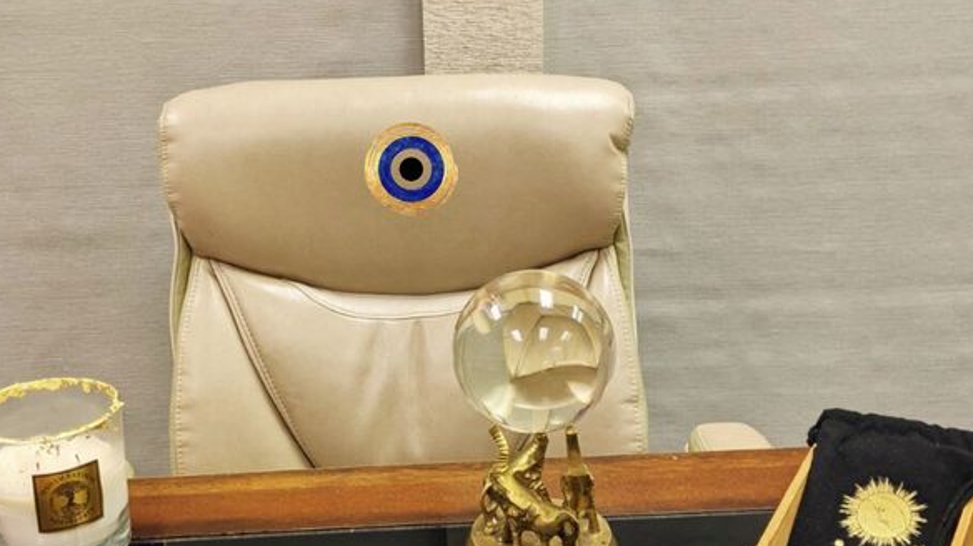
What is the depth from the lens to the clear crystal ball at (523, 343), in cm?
118.8
